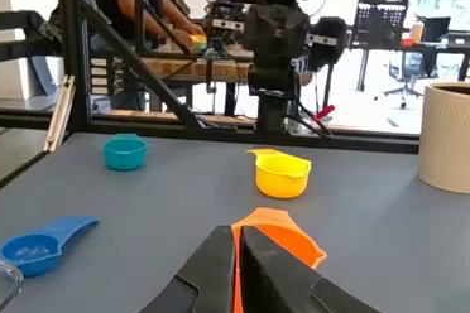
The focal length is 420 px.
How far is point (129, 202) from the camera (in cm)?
52.8
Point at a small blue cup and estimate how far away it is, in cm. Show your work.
Position in the image: (124, 148)
Endpoints: (104, 152), (145, 152)
Apparent size = 145 - 104 = 41 px
Physical size ~ 6.1 cm
Distance = focal length * physical size / apparent size = 420 * 6.1 / 41 = 62.5 cm
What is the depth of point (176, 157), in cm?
69.3
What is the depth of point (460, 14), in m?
3.464
